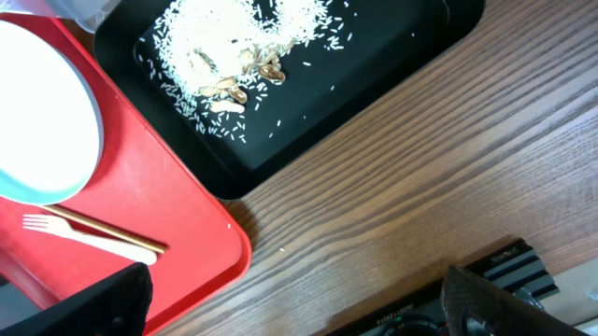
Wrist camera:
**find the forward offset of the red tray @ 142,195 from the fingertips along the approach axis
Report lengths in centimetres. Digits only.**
22.1

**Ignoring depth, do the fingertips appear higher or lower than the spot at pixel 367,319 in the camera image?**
higher

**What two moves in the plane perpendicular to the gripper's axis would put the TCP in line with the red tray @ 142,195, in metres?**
left: 0.173 / down: 0.097

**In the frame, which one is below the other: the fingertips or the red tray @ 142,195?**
the fingertips

